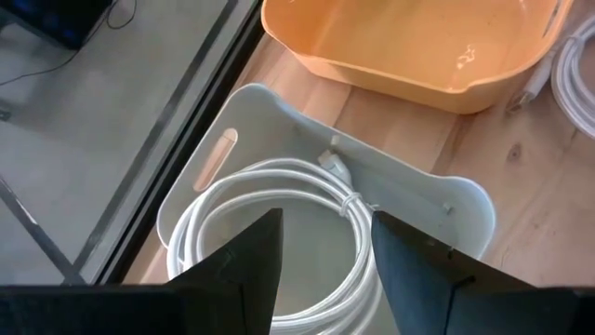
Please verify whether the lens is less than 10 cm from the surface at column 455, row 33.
No
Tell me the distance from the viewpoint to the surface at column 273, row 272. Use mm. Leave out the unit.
88
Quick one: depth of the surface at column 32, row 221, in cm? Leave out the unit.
192.4
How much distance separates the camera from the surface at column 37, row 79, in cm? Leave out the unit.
247.7
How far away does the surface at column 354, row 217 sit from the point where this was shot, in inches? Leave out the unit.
8.6
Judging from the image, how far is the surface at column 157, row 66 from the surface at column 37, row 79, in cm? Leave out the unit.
132.7
